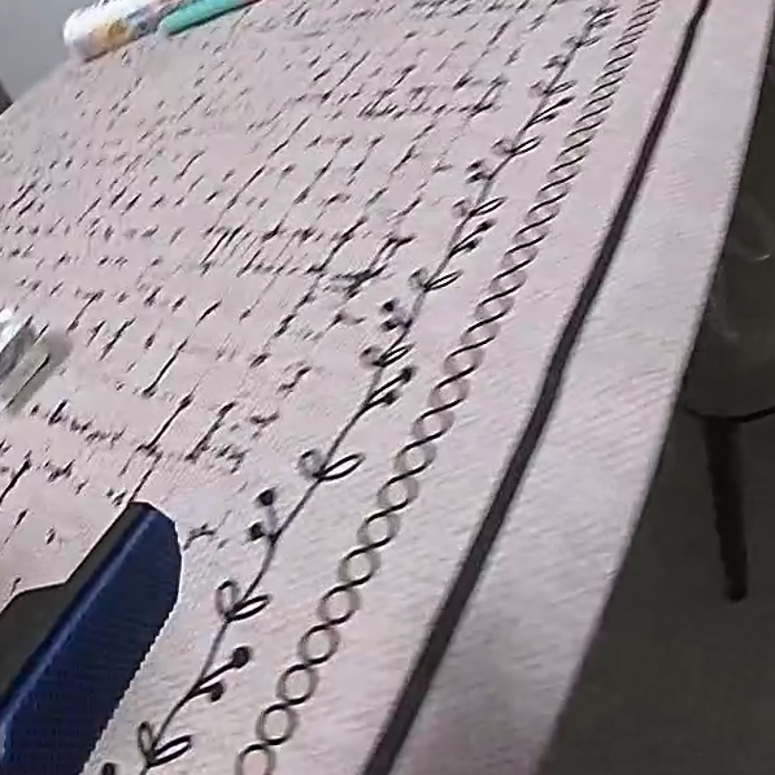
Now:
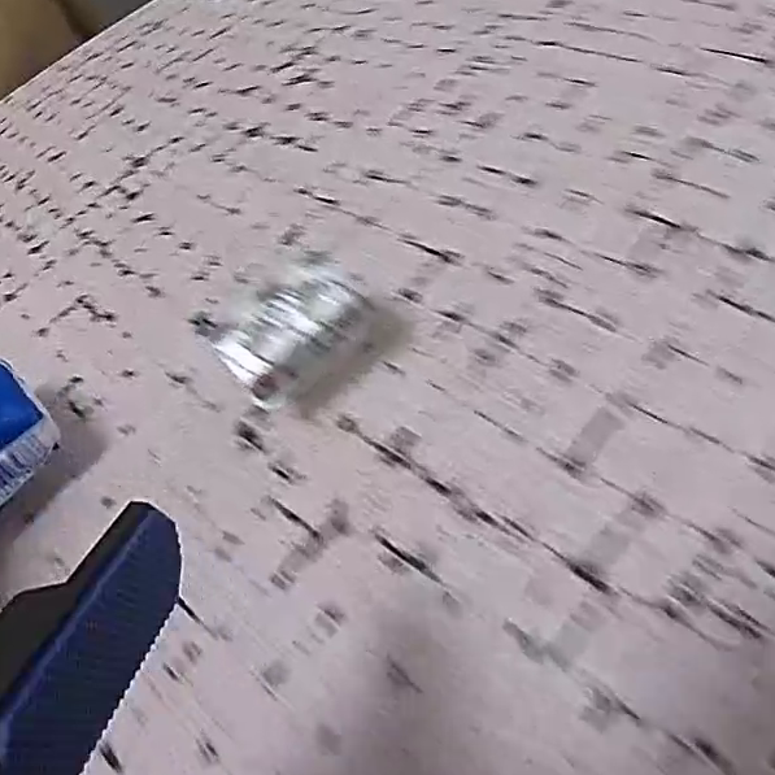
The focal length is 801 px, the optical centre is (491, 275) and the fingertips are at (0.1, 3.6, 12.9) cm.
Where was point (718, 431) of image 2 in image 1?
[234, 348]
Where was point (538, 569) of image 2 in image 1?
[126, 456]
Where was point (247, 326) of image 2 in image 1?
out of view
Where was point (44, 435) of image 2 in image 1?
out of view
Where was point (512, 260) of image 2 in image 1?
[133, 285]
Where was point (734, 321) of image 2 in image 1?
[258, 280]
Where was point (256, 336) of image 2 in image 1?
out of view
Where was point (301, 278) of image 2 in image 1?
out of view
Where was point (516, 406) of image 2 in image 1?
[124, 369]
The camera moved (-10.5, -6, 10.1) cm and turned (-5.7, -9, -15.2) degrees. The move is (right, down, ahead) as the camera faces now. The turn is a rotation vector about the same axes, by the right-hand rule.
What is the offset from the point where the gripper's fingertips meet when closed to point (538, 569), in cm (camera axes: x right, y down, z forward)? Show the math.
Same point in image 1: (126, 456)
Lens distortion: too large to triangulate
Depth ~ 17.2 cm
Right of the camera ~ 1.1 cm
Down from the camera ~ 6.6 cm
Offset = (right, down, depth) - fingertips = (1.1, 6.6, 17.2) - (0.1, 3.6, 12.9) = (1.0, 3.0, 4.3) cm
Between the fingers? no
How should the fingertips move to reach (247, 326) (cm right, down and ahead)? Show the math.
Same point in image 1: out of view, so can't triangulate
Depth ~ 21.0 cm
Right of the camera ~ -6.6 cm
Down from the camera ~ 1.4 cm
Offset = (right, down, depth) - fingertips = (-6.6, 1.4, 21.0) - (0.1, 3.6, 12.9) = (-6.7, -2.2, 8.1) cm
Between the fingers? no
